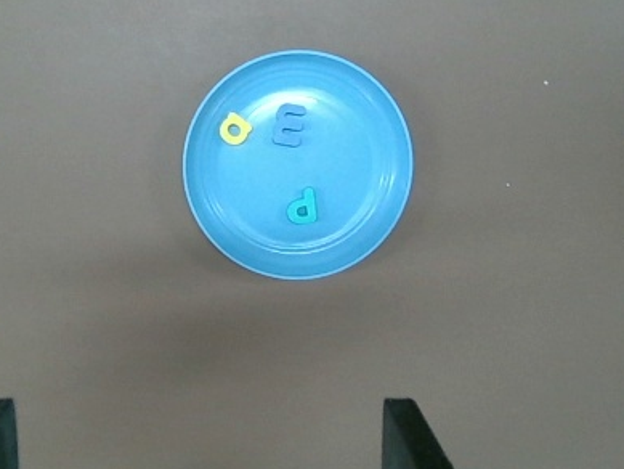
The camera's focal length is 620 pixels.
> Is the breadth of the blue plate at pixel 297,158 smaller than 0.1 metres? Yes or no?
No
